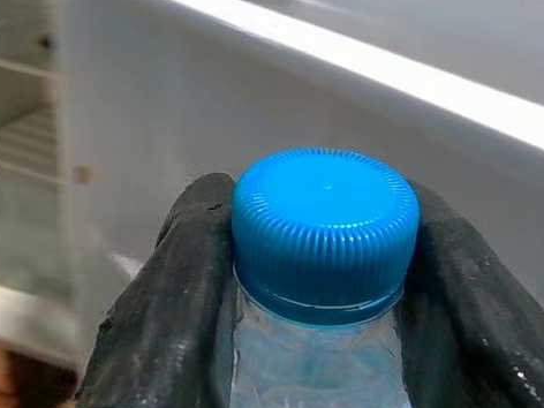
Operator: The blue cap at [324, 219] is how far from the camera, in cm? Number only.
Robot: 6.7
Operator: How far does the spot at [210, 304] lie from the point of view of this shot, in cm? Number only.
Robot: 6.1
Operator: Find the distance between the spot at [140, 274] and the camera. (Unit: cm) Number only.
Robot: 6.8
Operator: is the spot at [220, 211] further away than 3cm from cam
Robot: yes
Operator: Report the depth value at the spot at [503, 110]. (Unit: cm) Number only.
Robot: 13.0
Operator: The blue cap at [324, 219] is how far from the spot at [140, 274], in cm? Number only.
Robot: 2.8
